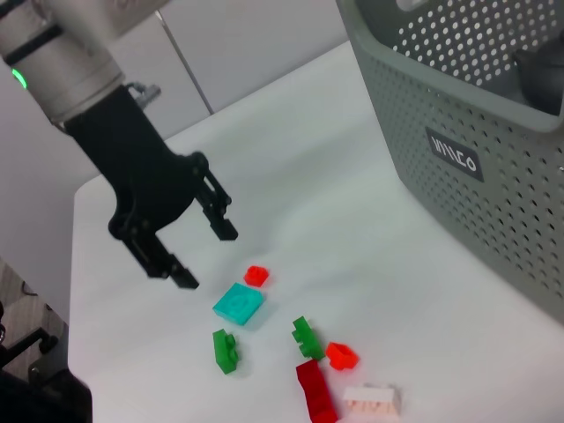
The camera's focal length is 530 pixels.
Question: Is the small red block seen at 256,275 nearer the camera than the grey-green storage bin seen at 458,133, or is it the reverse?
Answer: The grey-green storage bin

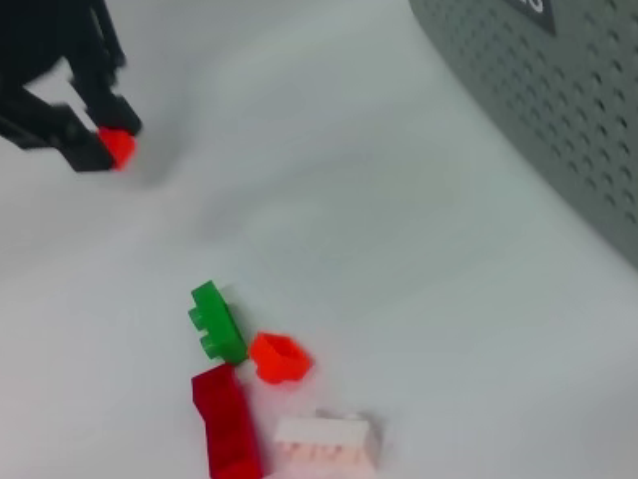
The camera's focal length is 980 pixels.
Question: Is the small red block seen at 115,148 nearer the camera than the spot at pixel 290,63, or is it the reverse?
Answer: The small red block seen at 115,148

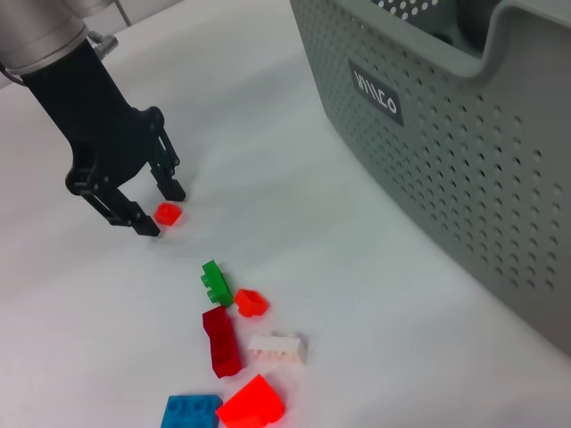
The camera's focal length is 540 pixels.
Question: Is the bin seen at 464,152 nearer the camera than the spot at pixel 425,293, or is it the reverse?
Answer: The bin seen at 464,152

